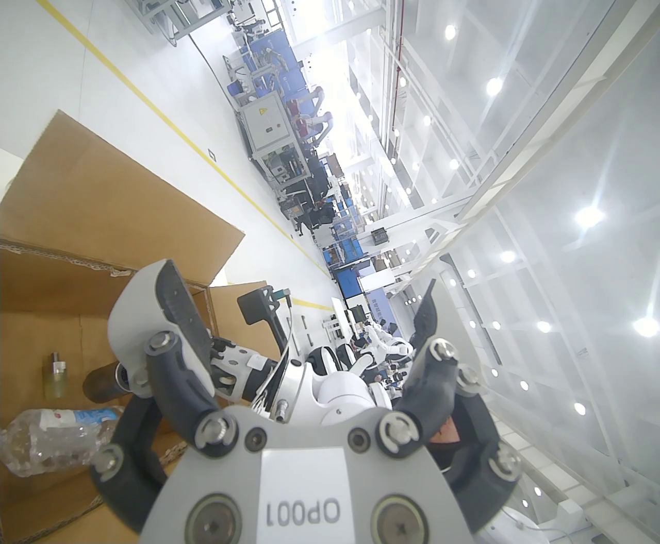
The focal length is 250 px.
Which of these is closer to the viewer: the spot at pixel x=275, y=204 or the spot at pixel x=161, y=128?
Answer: The spot at pixel x=161, y=128.
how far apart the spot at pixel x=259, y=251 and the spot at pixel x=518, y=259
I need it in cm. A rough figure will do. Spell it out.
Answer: Six hundred forty-six centimetres.
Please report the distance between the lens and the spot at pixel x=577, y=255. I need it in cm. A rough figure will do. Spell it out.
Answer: Four hundred forty-three centimetres.
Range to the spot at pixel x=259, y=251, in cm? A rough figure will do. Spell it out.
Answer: Three hundred seven centimetres.
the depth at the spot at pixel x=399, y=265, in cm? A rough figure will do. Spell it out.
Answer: Eight hundred ninety-two centimetres.
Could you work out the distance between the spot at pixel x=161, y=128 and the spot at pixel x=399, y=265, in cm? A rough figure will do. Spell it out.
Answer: Eight hundred thirty-one centimetres.
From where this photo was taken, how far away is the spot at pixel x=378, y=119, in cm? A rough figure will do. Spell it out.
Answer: Seven hundred fifty-three centimetres.
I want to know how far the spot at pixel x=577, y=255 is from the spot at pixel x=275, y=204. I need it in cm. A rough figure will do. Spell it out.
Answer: Five hundred ninety-two centimetres.
